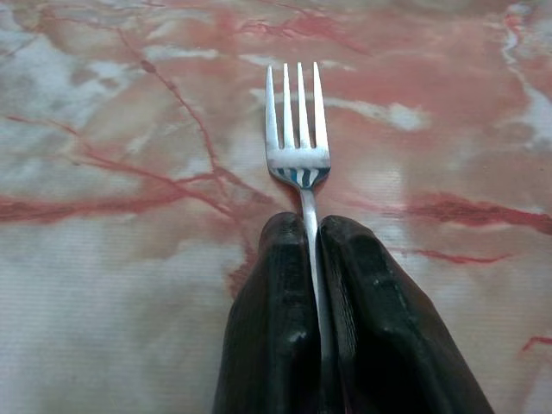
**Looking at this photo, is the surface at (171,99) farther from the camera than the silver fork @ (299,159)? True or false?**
true

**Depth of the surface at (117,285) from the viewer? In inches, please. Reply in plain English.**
The surface at (117,285) appears at a camera distance of 3.9 inches.

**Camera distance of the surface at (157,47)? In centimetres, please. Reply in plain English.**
Relative to the camera, the surface at (157,47) sits at a depth of 18.2 centimetres.

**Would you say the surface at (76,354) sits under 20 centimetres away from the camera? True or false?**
true

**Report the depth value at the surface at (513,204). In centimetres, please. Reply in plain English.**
The range from the camera to the surface at (513,204) is 11.8 centimetres.

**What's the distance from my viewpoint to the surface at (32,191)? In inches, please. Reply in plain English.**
In camera coordinates, the surface at (32,191) has a depth of 4.8 inches.

